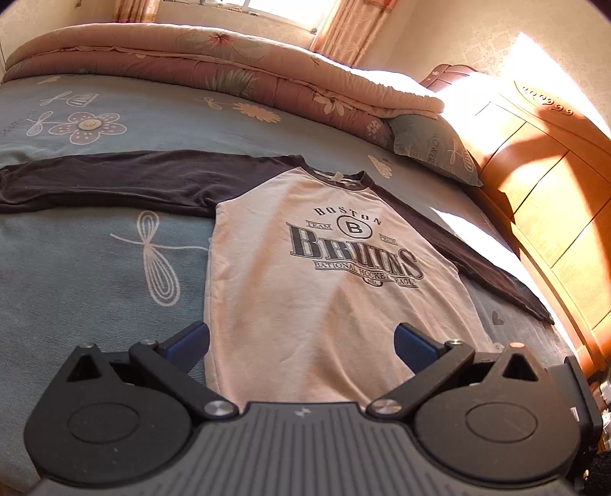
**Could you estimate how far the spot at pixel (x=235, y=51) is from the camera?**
71.8 cm, roughly.

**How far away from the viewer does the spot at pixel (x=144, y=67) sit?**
Close to 66.7 cm.

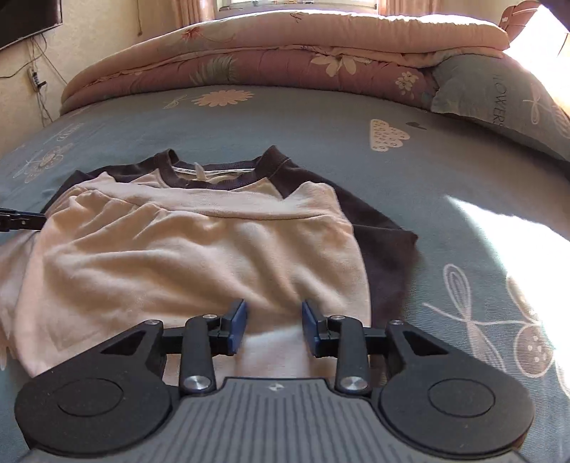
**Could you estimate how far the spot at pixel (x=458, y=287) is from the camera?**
18.3 cm, roughly.

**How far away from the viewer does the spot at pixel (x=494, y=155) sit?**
Close to 34.7 cm.

